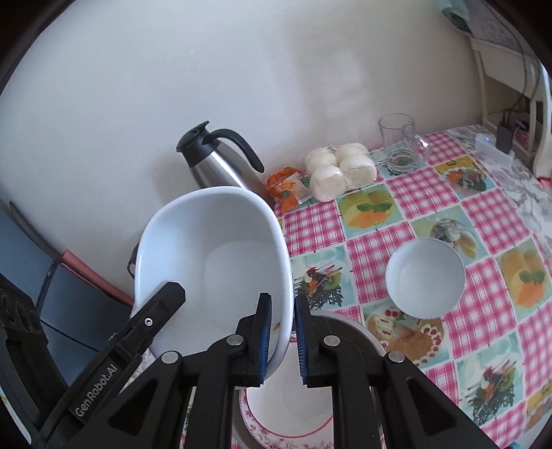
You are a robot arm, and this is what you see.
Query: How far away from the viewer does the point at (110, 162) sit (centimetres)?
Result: 52.4
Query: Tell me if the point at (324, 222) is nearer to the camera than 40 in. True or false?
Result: True
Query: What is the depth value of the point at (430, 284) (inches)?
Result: 9.3
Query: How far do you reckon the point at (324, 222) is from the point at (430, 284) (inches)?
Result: 9.5
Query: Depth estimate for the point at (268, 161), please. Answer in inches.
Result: 22.4
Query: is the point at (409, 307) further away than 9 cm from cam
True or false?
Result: True
